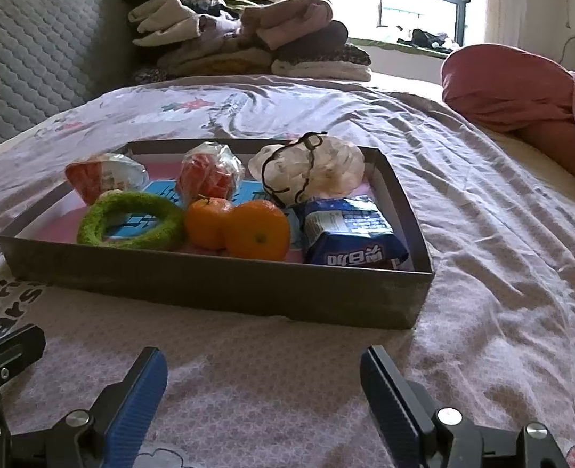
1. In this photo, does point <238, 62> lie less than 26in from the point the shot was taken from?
No
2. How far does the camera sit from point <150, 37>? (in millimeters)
The depth is 1085mm.
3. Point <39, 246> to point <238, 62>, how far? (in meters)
About 1.218m, straight-line.
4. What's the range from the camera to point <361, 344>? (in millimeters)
About 157mm from the camera.
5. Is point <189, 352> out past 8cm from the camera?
Yes
